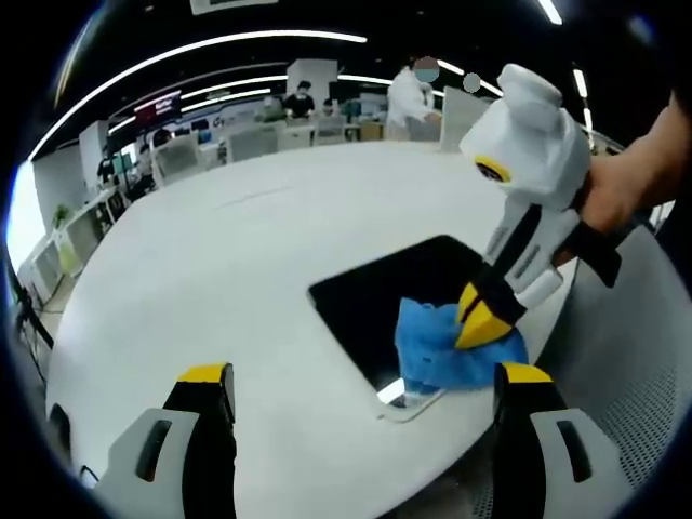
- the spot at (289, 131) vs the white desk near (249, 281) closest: The white desk near (249, 281).
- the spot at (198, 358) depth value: 6.7 inches.
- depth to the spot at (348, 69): 140.6 inches.
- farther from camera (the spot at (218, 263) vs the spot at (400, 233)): The spot at (400, 233).
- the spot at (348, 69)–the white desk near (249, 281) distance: 208.5 inches.
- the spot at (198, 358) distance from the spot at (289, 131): 112.1 inches.
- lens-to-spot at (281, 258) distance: 11.9 inches.
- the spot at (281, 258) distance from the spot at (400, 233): 7.2 inches.
